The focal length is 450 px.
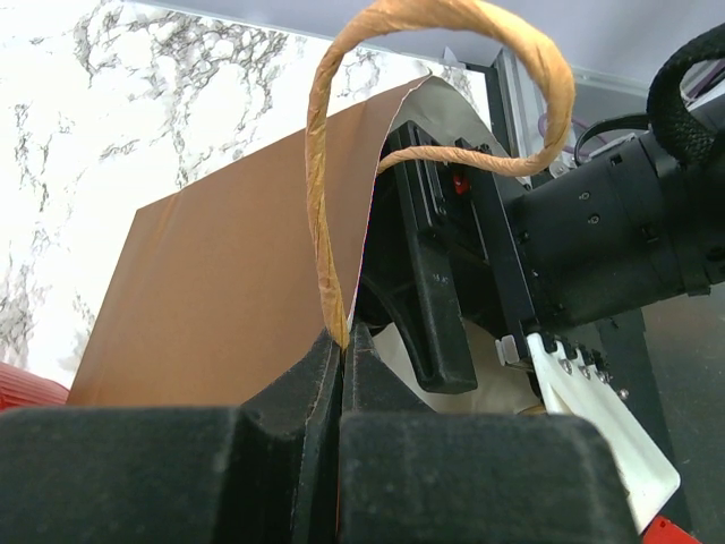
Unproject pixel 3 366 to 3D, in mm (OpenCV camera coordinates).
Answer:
(-223, 55, 271)

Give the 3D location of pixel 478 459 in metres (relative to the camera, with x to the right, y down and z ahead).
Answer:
(0.008, 0.013, 0.031)

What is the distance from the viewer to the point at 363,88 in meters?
0.548

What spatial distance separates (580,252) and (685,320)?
48.2 centimetres

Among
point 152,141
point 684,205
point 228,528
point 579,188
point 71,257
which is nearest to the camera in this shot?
point 228,528

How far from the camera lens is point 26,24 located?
473 millimetres

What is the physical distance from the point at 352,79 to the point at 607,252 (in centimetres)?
47.6

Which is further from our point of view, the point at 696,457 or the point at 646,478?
the point at 696,457

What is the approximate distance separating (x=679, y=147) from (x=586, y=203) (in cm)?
3.2

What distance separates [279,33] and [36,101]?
28.0 centimetres

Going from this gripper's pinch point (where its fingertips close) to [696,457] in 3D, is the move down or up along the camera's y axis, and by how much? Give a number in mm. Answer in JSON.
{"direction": "down", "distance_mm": 168}

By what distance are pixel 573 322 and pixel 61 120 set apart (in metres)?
0.502

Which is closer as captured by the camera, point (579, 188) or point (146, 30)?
point (579, 188)

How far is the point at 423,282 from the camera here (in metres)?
0.145

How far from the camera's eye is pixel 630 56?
635 mm

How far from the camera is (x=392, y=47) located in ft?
1.948

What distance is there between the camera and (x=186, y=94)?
486 millimetres

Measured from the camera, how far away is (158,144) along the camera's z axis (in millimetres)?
455

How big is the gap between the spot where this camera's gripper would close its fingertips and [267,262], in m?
0.051

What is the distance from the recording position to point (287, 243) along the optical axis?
0.571 feet

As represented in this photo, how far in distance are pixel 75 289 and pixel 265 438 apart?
0.420 m

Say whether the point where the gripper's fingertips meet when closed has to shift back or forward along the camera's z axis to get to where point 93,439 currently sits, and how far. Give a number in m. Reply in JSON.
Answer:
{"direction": "back", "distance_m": 0.117}

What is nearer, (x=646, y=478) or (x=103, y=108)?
(x=646, y=478)

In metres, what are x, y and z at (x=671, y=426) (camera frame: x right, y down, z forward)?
(0.322, 0.157, 0.462)

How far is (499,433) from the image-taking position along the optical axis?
0.107 feet

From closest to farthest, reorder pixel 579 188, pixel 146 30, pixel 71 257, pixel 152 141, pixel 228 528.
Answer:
pixel 228 528 → pixel 579 188 → pixel 71 257 → pixel 152 141 → pixel 146 30

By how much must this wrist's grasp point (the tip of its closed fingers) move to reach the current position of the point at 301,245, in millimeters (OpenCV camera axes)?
(-17, -31, 18)
